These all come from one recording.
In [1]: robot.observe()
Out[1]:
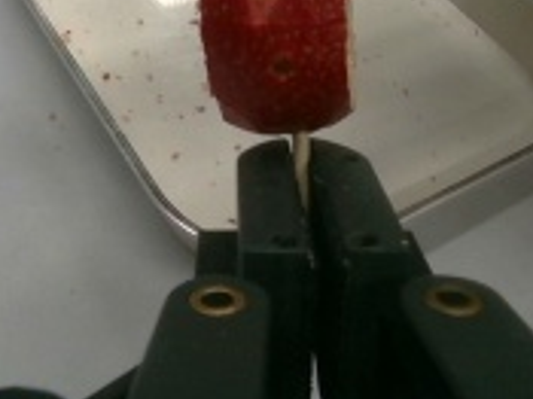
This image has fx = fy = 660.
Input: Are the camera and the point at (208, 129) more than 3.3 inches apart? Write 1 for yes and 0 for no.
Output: 1
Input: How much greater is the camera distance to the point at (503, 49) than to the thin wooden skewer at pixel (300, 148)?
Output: About 5.1 inches.
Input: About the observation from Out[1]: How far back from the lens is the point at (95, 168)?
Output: About 6.4 inches.
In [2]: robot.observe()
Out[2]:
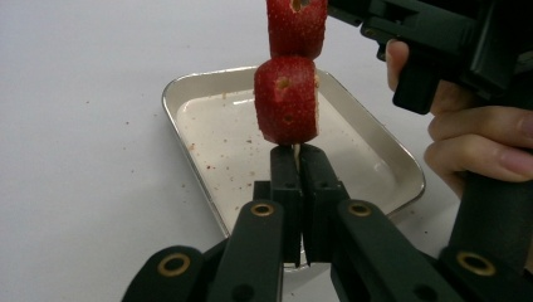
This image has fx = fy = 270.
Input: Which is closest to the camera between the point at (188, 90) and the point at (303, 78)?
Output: The point at (303, 78).
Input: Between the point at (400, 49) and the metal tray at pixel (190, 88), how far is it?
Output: About 5.5 inches.
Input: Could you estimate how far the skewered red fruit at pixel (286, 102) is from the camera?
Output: About 3.2 inches.
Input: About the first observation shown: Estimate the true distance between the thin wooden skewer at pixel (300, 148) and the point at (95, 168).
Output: About 3.2 inches.
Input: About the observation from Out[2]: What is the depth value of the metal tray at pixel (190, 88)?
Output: About 7.9 inches.
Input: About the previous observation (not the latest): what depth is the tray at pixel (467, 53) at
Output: About 8.6 inches.
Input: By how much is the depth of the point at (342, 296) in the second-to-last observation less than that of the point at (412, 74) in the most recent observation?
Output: 1.9 inches.
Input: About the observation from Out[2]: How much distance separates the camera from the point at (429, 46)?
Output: About 4.5 inches.
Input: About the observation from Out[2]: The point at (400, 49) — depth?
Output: About 4.8 inches.
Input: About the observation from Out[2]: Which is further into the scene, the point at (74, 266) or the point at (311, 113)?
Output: The point at (74, 266).
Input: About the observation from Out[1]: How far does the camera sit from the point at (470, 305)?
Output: About 2.8 inches.
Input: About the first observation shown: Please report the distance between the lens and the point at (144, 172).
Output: About 5.5 inches.
